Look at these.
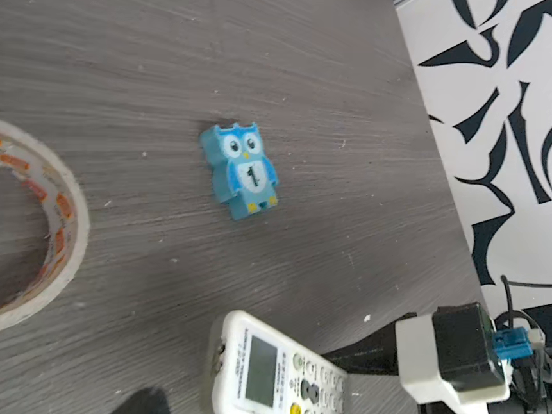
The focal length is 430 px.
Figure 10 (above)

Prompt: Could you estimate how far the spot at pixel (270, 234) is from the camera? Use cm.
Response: 38.1 cm

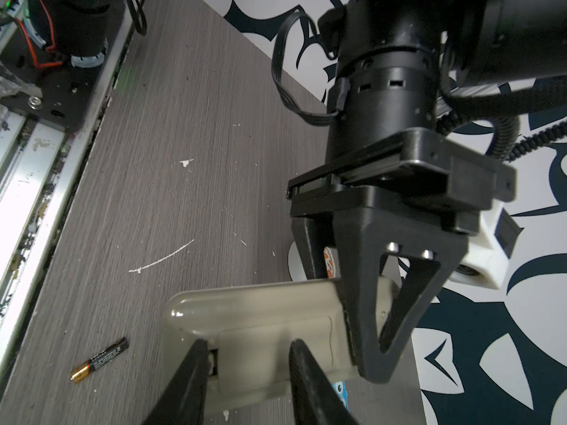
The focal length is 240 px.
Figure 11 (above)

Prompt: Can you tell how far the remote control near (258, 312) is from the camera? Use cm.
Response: 10.3 cm

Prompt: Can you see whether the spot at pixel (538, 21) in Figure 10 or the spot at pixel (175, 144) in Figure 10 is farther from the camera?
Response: The spot at pixel (538, 21) in Figure 10

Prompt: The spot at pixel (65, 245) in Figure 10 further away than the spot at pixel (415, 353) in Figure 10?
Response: Yes

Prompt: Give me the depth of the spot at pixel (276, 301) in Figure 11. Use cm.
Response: 10.9 cm

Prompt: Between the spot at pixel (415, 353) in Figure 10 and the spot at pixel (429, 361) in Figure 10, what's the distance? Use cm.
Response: 0.8 cm

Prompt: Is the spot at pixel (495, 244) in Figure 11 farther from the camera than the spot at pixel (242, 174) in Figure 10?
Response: No

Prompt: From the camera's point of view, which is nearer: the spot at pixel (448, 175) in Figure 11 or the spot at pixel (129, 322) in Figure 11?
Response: The spot at pixel (448, 175) in Figure 11

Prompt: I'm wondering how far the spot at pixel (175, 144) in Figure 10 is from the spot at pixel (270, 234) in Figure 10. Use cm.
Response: 10.5 cm

